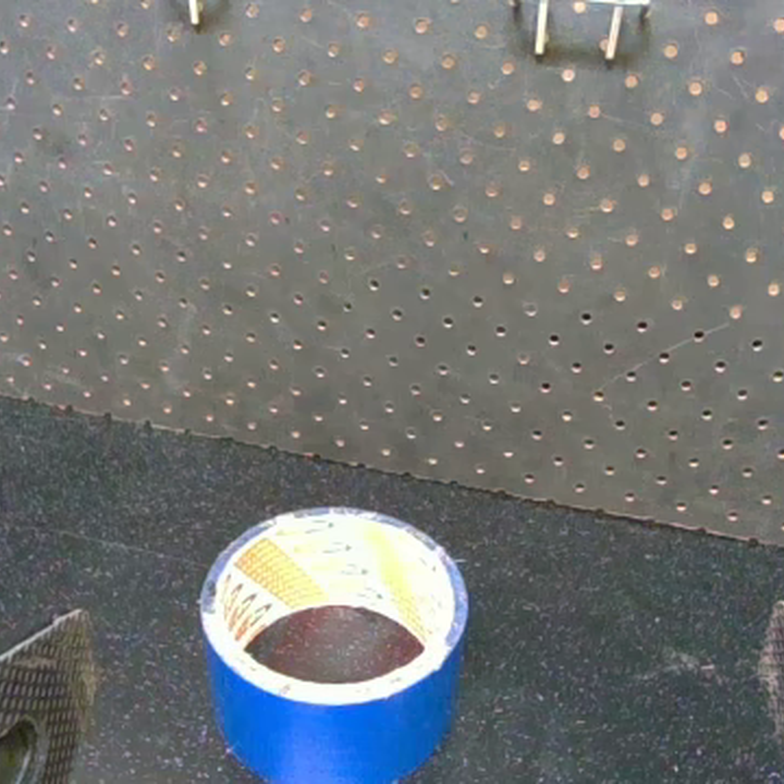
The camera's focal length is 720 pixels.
In the gripper's camera frame: up or down to point at the tape roll near (336, 645)? Reply in plain English.
Answer: To point straight at the tape roll near (336, 645), the robot's hand shifts in its camera picture down.
How far in front of the end effector tip, along its axis, is the tape roll near (336, 645)? A rough figure will do. Reply in plain English.
Answer: Along the tool axis, the tape roll near (336, 645) sits beyond the tool tip by 5 inches.
For alignment with the tape roll near (336, 645), would you move the gripper left or right? Reply in plain English.
Answer: The tape roll near (336, 645) lies to the gripper's left.
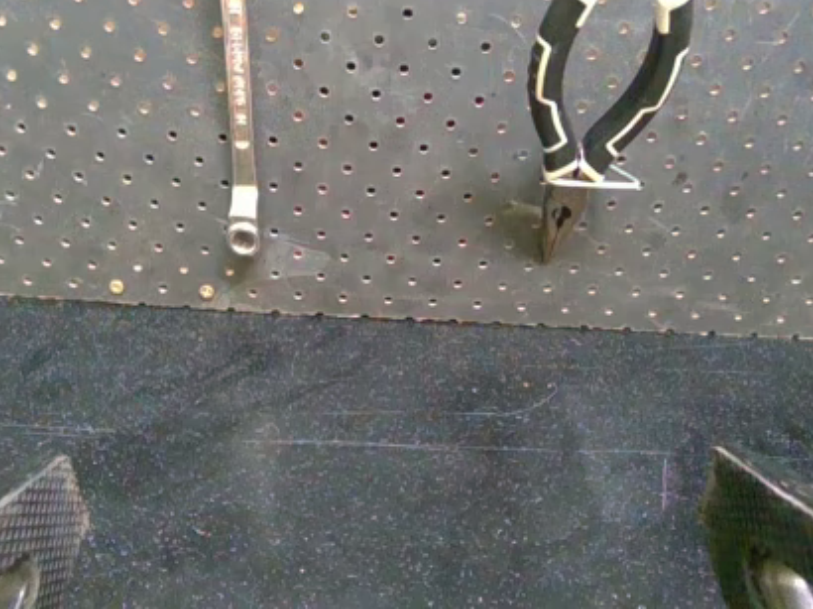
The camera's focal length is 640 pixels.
In the gripper's camera frame: up or down to point at the wrench near (232, 76)? Reply in plain English.
Answer: To point straight at the wrench near (232, 76), the robot's hand shifts in its camera picture up.
How far in front of the end effector tip, along its axis, is the wrench near (232, 76)? A rough figure will do. Reply in plain English.
Answer: Along the tool axis, the wrench near (232, 76) sits beyond the tool tip by 10 inches.
For alignment with the wrench near (232, 76), would you move the gripper left or right? Reply in plain English.
Answer: The wrench near (232, 76) lies to the gripper's left.
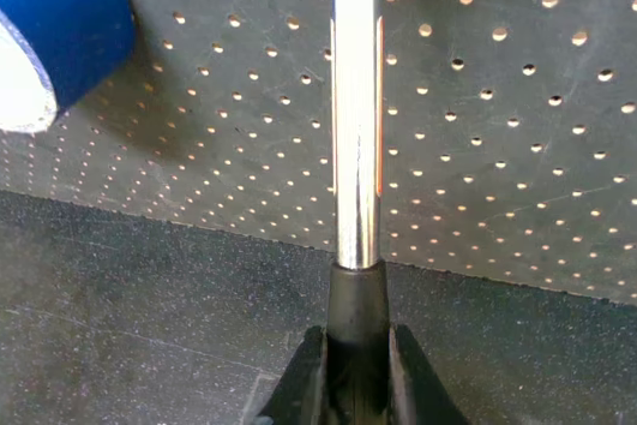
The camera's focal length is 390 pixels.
In the gripper's camera frame: up or down to point at the blue tape roll near (41, 47)? Reply in plain English.
Answer: To point straight at the blue tape roll near (41, 47), the robot's hand shifts in its camera picture up.
How far in front of the end effector tip, along its axis, is the blue tape roll near (41, 47)? A rough figure will do. Reply in plain English.
Answer: Along the tool axis, the blue tape roll near (41, 47) sits beyond the tool tip by 3 inches.
For alignment with the blue tape roll near (41, 47), would you move the gripper left or right? Reply in plain English.
Answer: The blue tape roll near (41, 47) lies to the gripper's left.
